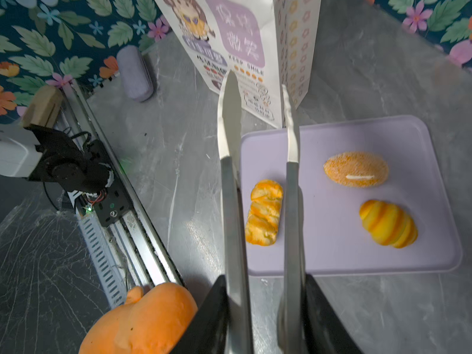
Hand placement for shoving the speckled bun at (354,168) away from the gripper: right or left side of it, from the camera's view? left
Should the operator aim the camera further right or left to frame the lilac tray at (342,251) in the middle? right
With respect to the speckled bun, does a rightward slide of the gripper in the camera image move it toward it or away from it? toward it
